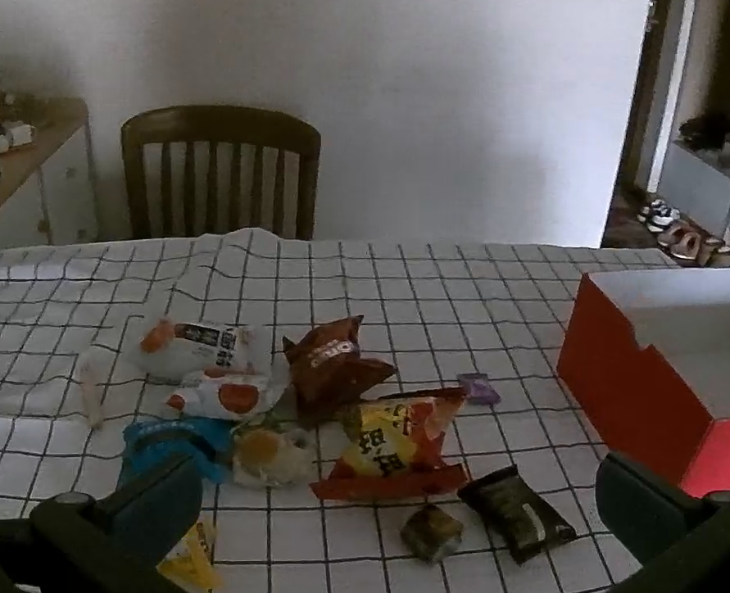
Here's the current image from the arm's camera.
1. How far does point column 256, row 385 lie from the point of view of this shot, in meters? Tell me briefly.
Seen from the camera, point column 256, row 385 lies at a depth of 0.471 meters.
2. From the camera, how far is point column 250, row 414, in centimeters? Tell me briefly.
Point column 250, row 414 sits 46.1 centimeters from the camera.
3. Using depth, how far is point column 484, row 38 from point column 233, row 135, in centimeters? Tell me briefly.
Measured in 3D, the distance from point column 484, row 38 to point column 233, row 135 is 58.5 centimeters.
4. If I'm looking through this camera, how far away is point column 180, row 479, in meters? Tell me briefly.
The distance from the camera to point column 180, row 479 is 0.120 meters.
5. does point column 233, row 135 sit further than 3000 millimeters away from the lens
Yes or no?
no
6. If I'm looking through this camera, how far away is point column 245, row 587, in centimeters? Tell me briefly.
The camera sees point column 245, row 587 at a depth of 35.6 centimeters.
